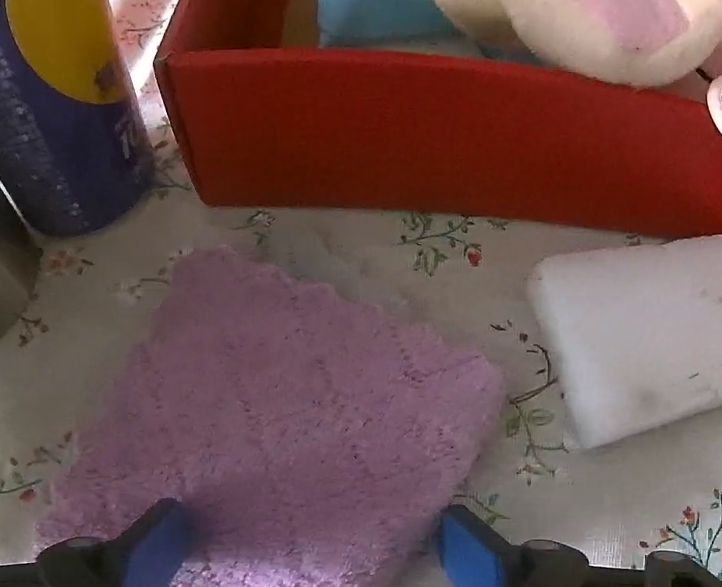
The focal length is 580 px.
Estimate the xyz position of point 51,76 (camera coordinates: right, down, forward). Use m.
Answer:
(-0.082, -0.063, 0.137)

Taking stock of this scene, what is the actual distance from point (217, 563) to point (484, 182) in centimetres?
14.4

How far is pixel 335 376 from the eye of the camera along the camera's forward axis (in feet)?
0.546

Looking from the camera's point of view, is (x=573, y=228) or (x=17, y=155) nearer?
(x=17, y=155)

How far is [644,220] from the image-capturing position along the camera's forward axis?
20.1 cm

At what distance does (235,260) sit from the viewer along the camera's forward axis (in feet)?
0.611

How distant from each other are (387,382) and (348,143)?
0.242ft

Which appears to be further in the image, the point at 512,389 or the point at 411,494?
the point at 512,389

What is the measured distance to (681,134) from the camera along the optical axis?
158mm

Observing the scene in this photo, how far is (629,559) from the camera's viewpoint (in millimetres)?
155

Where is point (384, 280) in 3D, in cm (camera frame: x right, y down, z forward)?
(0.8, -0.5, 19.5)

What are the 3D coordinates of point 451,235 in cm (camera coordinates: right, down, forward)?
(3.2, -2.1, 20.5)

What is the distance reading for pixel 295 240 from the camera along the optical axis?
7.89 inches

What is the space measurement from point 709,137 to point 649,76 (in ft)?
0.113

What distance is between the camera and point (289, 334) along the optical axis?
0.173m

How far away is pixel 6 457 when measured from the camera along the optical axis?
157mm

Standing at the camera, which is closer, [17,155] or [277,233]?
[17,155]

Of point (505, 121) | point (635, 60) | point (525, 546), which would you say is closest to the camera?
point (525, 546)

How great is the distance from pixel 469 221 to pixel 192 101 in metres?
0.105

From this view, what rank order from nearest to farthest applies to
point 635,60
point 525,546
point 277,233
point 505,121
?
1. point 525,546
2. point 635,60
3. point 505,121
4. point 277,233

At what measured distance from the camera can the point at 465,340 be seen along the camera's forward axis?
0.186m

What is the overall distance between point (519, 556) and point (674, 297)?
4.74 inches

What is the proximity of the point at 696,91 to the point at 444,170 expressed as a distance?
3.47 inches
